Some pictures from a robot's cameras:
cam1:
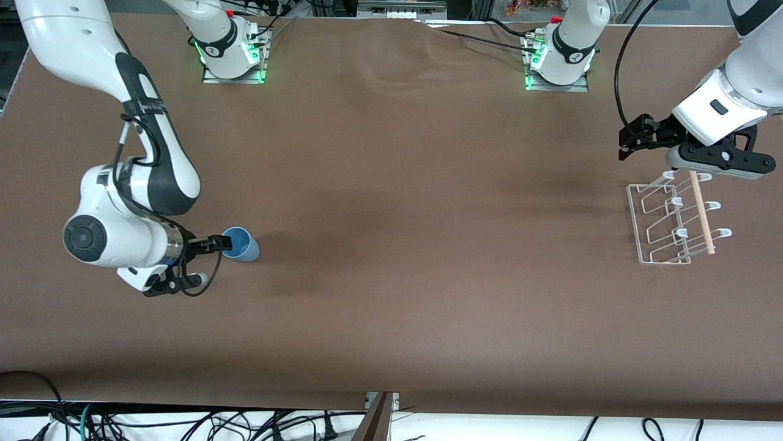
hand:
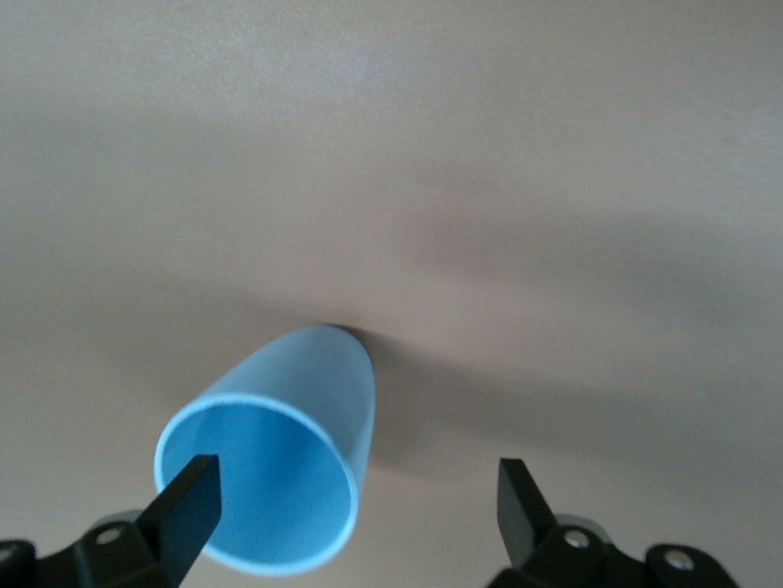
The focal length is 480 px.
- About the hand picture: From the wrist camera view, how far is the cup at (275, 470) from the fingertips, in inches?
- Distance is 3.4 inches.
